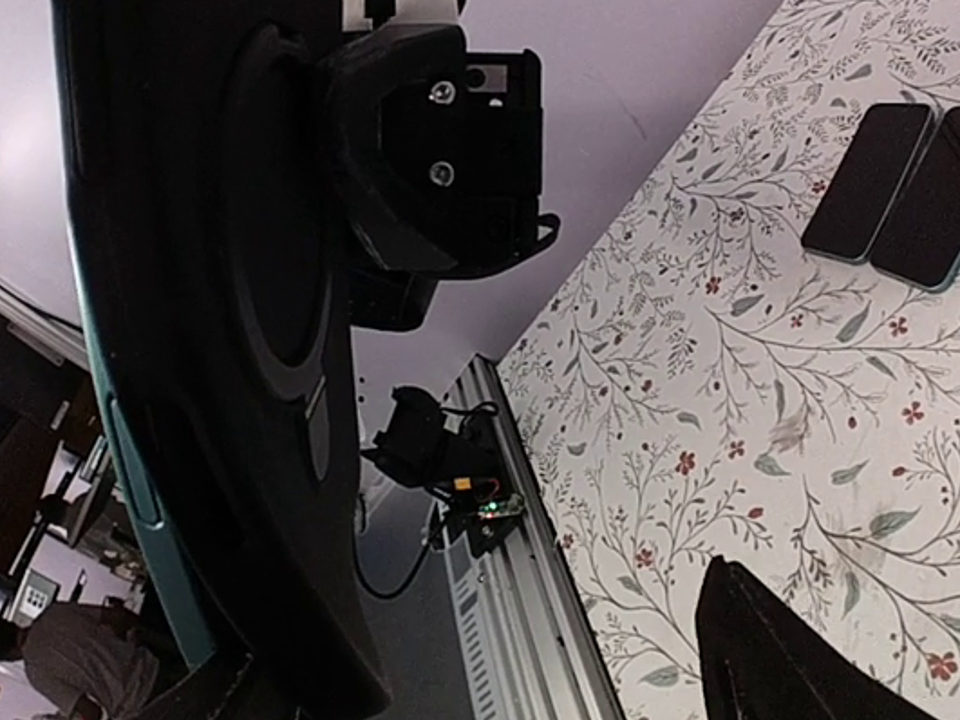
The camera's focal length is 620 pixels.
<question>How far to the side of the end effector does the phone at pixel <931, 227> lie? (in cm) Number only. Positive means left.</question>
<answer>-28.0</answer>
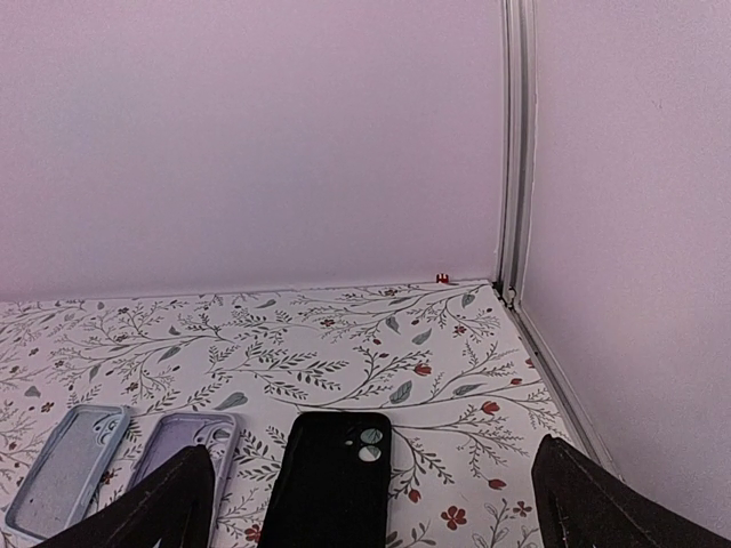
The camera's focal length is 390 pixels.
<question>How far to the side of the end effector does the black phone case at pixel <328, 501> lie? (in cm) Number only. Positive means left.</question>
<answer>+2.6</answer>
